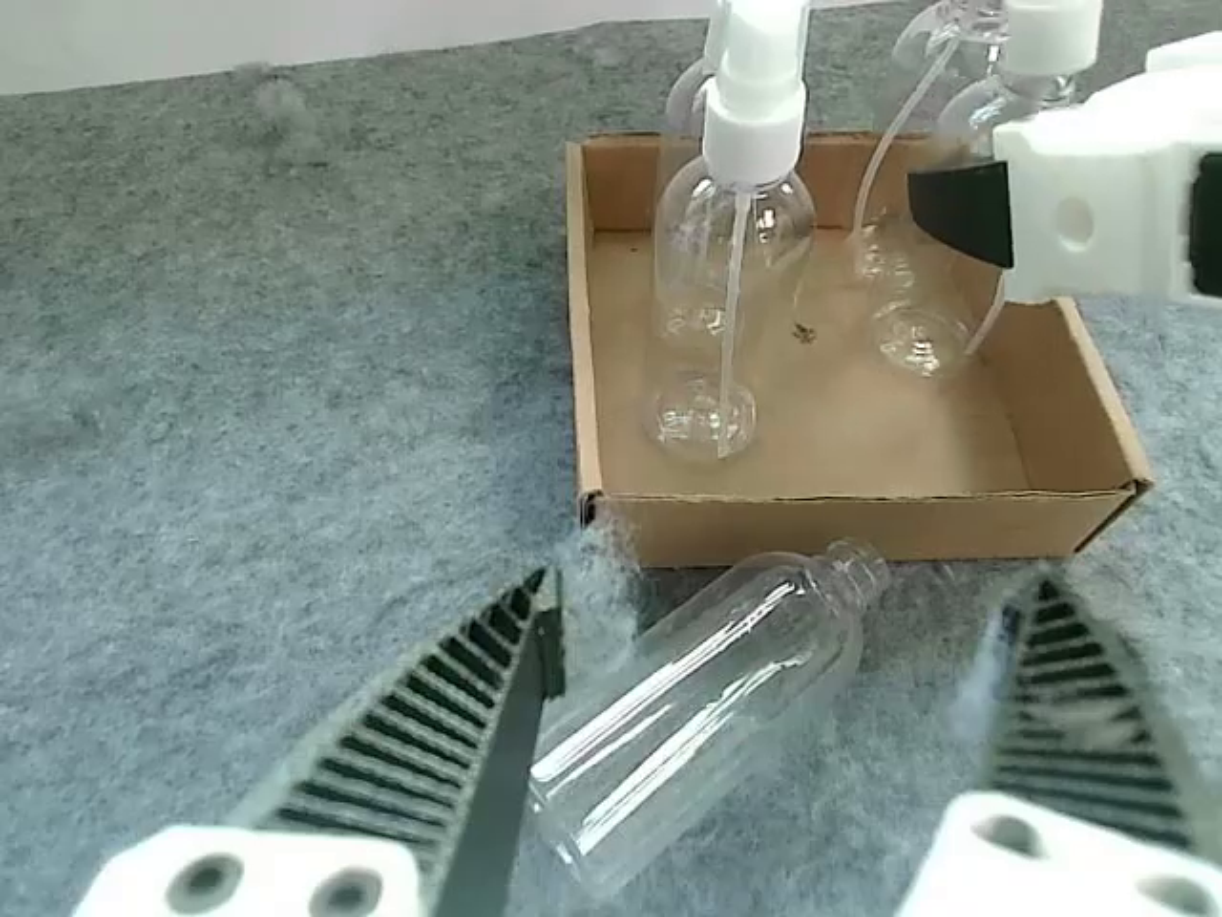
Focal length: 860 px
From the uncapped bottle at (686, 715) to the cardboard box at (862, 528) it is 7.1 cm.
A grasp on the uncapped bottle requires a jaw opening of about 4.7 cm.
In camera coordinates, the cardboard box has a depth of 24.2 cm.
Measured end to end, the uncapped bottle is approximately 12.6 cm.
